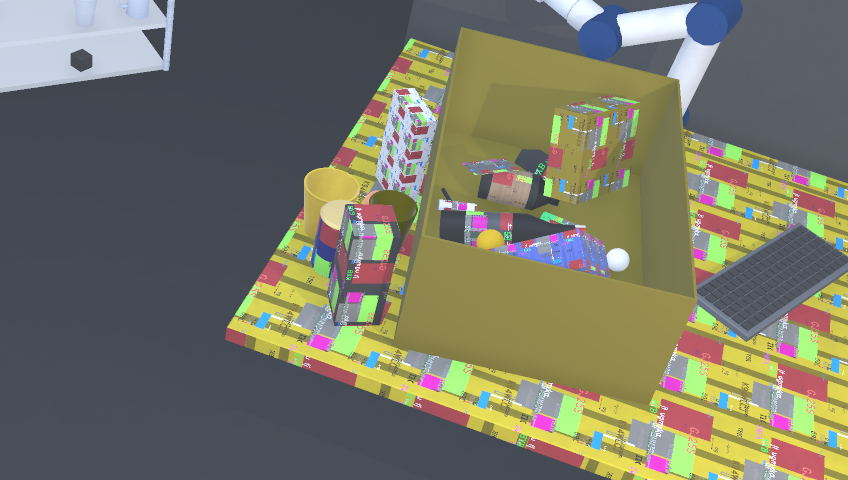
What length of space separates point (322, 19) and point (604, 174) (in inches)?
89.19

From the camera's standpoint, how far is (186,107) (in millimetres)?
3709

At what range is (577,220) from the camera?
221.6 cm

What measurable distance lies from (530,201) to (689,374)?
0.41m

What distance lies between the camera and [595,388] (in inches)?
74.49

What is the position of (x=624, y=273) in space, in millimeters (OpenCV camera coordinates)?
(341, 57, 2128)

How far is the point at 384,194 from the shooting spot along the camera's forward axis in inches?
80.08

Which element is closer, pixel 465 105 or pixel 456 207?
pixel 456 207

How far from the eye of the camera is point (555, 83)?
2.26 metres

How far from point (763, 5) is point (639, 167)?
0.38m

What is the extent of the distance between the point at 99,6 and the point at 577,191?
6.938ft

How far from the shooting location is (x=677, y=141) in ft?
6.92

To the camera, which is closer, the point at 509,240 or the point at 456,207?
the point at 509,240

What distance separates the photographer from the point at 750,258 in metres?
2.21

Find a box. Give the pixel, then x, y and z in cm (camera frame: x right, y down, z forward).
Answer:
(591, 148), at (28.2, -15.4, 211.0)

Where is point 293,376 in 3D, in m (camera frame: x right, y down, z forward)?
(-0.310, 0.325, 2.976)

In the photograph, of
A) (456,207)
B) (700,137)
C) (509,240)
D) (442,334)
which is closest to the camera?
(442,334)

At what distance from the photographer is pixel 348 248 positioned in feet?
5.94
